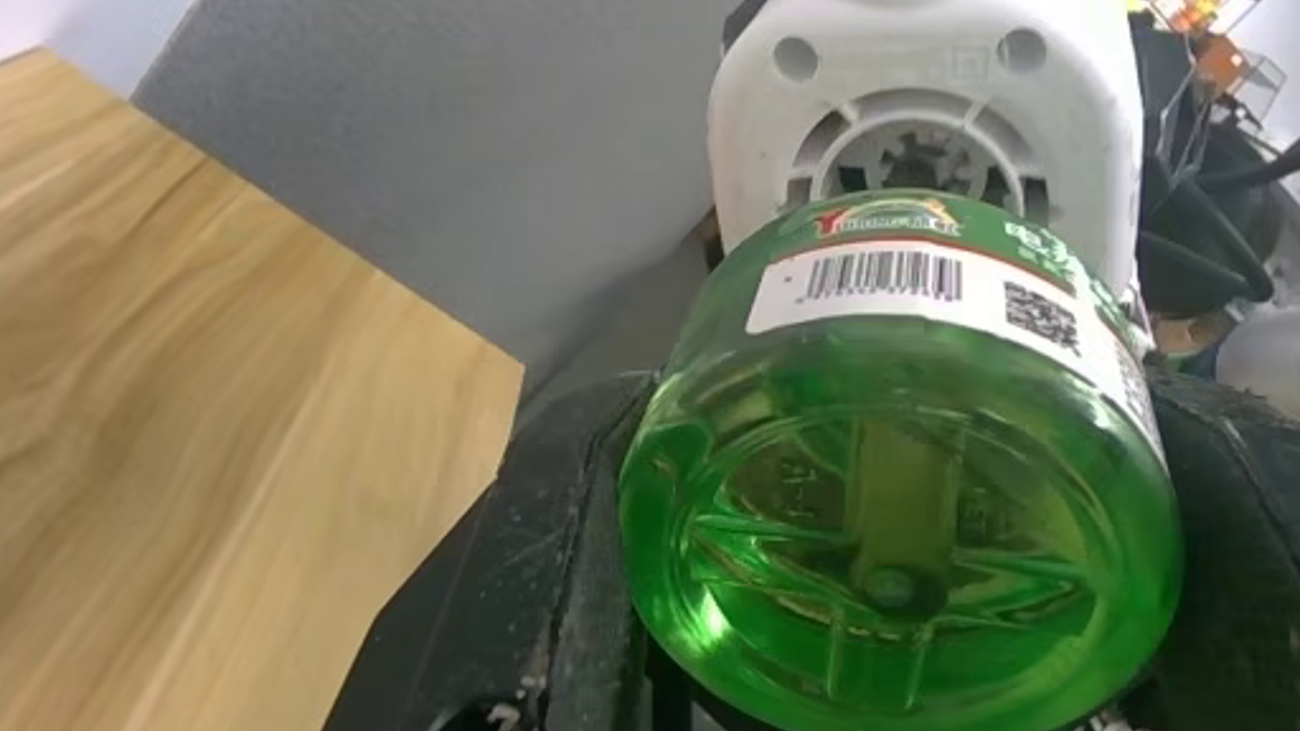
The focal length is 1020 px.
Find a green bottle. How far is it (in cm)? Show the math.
Pixel: (900, 531)
Endpoints: (624, 520), (1153, 432)
Size in pixels = sqrt((1153 - 624)^2 + (520 - 432)^2) = 536 px
Real size: about 4.0 cm
Depth = focal length * real size / size in pixels = 1020 * 4.0 / 536 = 7.6 cm
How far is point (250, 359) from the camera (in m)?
0.441
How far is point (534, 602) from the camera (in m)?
0.063
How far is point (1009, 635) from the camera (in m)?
0.081
